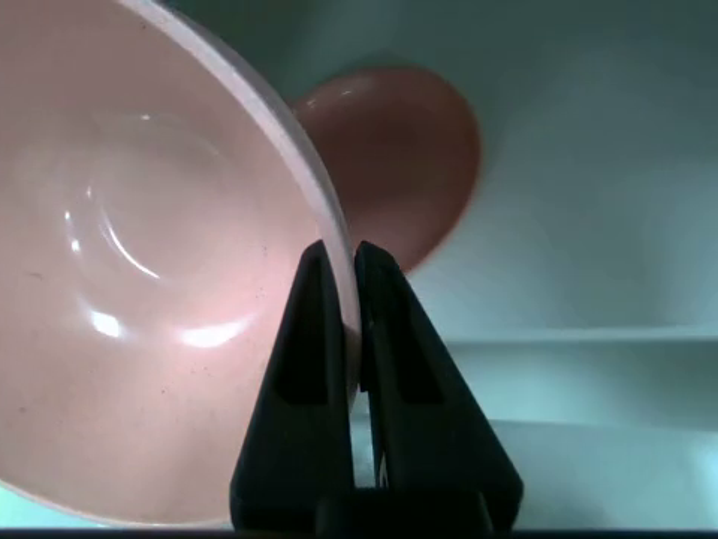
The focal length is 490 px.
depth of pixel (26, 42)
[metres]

0.121 metres

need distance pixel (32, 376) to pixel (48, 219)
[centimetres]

5.3 centimetres

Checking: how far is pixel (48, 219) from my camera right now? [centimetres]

15.7 centimetres

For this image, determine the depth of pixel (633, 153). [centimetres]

23.8 centimetres

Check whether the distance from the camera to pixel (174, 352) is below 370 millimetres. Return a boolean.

True

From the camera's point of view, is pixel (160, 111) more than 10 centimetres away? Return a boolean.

True

